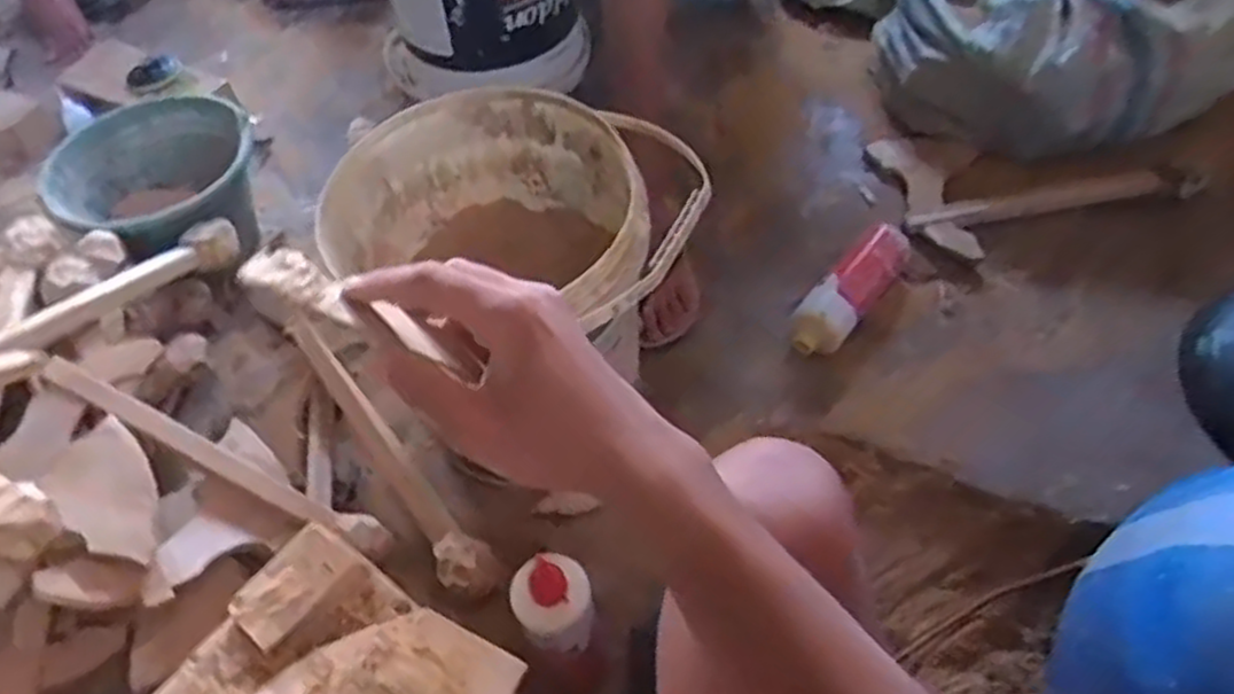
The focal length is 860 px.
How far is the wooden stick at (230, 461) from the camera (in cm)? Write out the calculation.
Endpoints: (43, 367), (390, 547)
Actual span ≈ 40.3 cm
Apparent span = √((390 − 43)² + (547 − 367)²) = 391 px
Depth = focal length × actual span / apparent span = 860 × 40.3 / 391 = 88.6 cm
